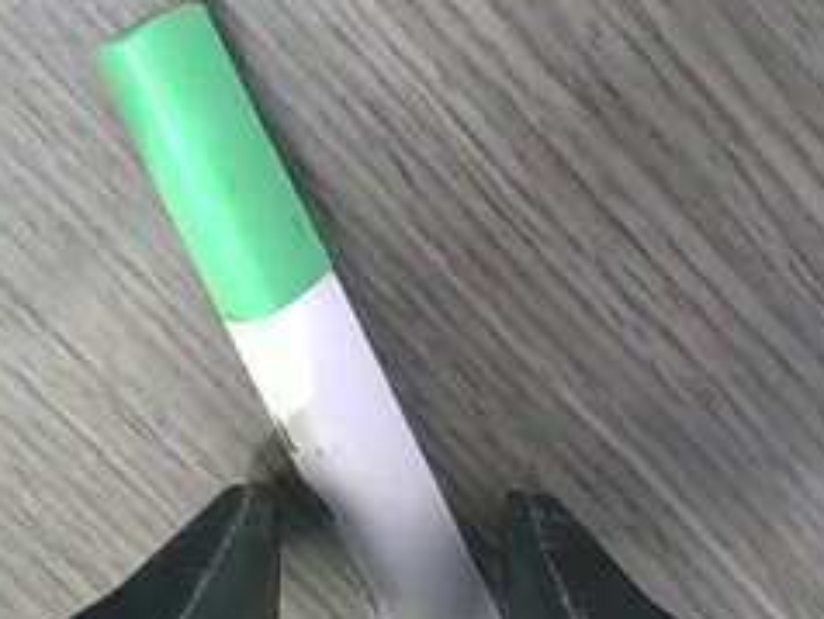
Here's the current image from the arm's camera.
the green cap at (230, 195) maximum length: 3 cm.
